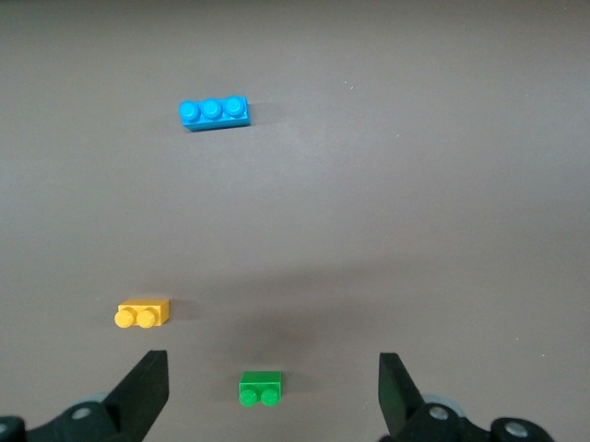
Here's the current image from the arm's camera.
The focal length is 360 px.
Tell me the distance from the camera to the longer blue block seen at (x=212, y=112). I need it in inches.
19.4
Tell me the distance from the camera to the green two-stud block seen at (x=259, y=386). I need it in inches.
21.0
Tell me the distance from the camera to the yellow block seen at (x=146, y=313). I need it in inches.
20.1
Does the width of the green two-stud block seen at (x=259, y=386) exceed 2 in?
Yes.
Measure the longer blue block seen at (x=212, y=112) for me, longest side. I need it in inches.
3.6
